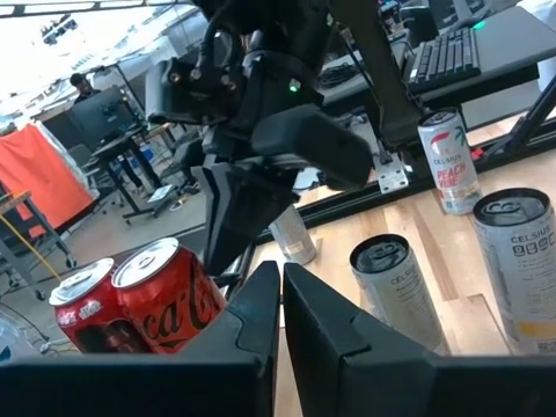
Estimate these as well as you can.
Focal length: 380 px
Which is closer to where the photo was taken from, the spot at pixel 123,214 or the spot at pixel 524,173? The spot at pixel 524,173.
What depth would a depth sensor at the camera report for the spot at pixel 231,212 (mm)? 246 mm.
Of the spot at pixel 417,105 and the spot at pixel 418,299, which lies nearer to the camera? The spot at pixel 418,299.
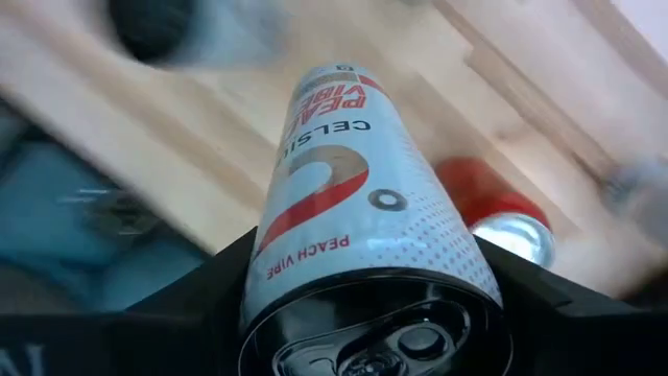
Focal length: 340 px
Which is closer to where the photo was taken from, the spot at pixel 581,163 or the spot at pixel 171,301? The spot at pixel 171,301.
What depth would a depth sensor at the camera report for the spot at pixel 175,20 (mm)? 151 mm.
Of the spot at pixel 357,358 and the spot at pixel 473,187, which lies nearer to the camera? The spot at pixel 357,358.
